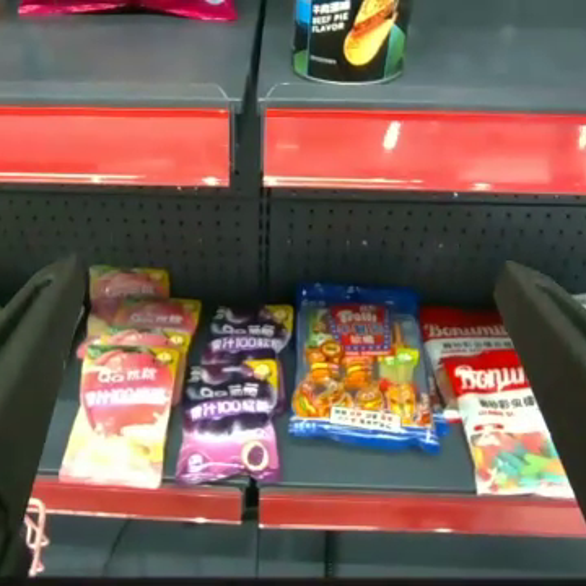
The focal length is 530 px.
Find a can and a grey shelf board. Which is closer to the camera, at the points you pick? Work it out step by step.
Can: at (349, 31), depth ~ 27.2 cm
Grey shelf board: at (505, 56), depth ~ 31.3 cm
Depths: 27.2 < 31.3
Closer to the camera: can
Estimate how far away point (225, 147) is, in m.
0.273
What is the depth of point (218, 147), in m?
0.273
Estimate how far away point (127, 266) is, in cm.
72.1
